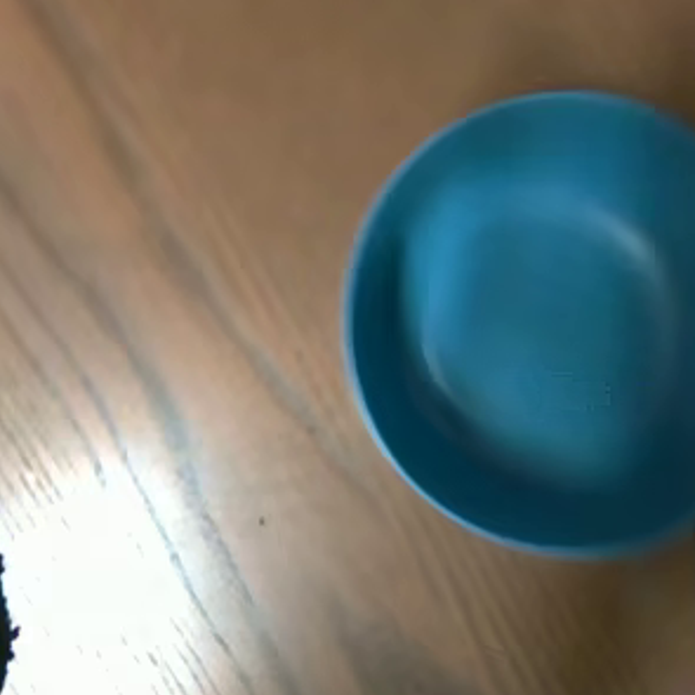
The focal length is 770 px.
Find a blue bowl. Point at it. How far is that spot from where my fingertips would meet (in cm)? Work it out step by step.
Where the fingertips would meet: at (352, 587), depth ≈ 9.5 cm
Blue bowl: at (576, 300), depth ≈ 33.4 cm
Ahead = object depth - fingertip depth = 33.4 - 9.5 = 23.9 cm
Right of the fingertips ≈ 9.5 cm
Down from the fingertips ≈ -4.1 cm
Straight-line distance = √(ahead² + right² + down²) = √(23.9² + 9.5² + (-4.1)²) = 26.0 cm
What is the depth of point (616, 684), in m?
0.329
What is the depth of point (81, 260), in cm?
33.3
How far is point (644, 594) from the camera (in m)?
0.332
